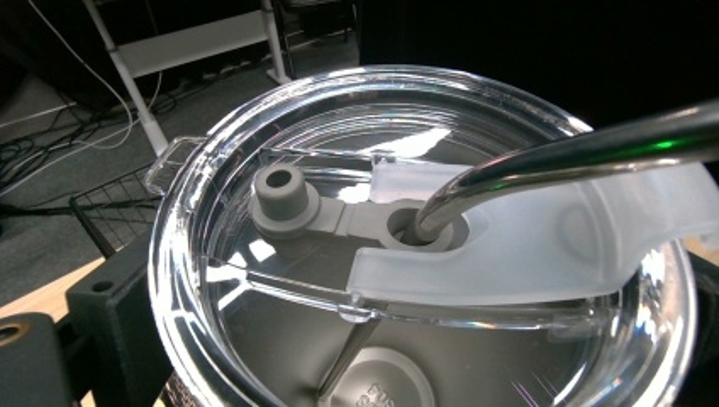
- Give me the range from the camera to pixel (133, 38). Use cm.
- 172.9 centimetres.
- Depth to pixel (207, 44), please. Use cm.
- 187.0 centimetres.
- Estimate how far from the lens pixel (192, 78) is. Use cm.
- 216.9 centimetres.
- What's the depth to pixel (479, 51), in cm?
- 122.3 centimetres.
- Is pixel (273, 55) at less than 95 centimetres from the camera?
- No.
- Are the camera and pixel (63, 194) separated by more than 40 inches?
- Yes.
